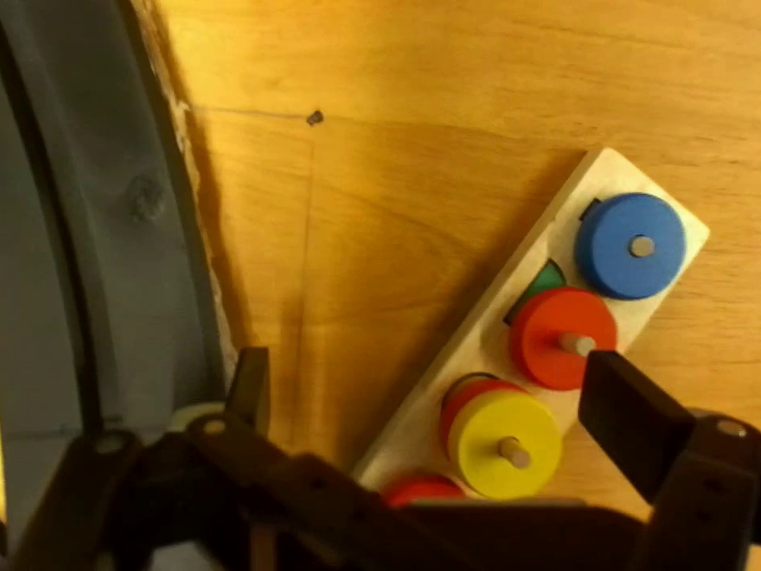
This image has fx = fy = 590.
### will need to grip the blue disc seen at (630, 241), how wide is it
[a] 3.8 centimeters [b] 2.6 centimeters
a

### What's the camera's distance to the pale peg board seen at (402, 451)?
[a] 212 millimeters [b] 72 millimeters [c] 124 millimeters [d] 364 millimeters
a

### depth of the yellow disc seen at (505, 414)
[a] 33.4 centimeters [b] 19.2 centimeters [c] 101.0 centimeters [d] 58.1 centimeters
b

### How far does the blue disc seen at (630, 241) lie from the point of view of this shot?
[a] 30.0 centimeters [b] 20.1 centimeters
b

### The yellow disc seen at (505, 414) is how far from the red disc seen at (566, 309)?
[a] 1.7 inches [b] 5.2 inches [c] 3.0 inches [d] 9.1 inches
a

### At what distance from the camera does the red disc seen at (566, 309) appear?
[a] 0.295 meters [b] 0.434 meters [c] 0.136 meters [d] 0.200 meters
d

